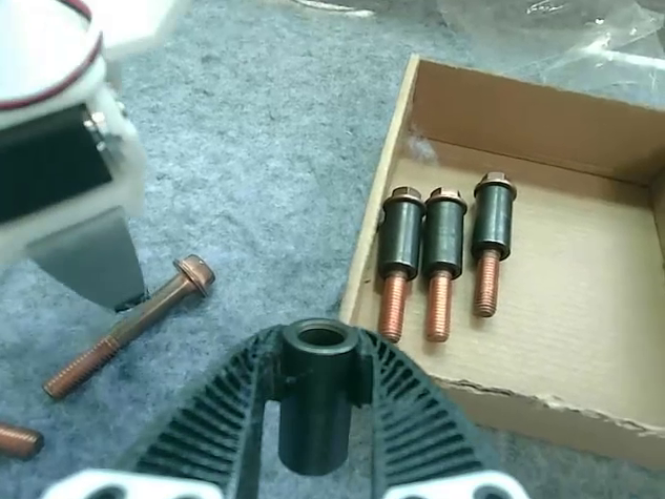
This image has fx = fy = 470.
The upright black sleeve located at (312,403) lies at roughly 0.107 meters from the camera.
In this image, the depth of the spot at (528,143) is roughly 0.250 meters.
The distance between the camera and the box located at (375,208) comes out to 0.173 meters.
Of the spot at (466,115) and the spot at (398,373), the one with the larger depth is the spot at (466,115).
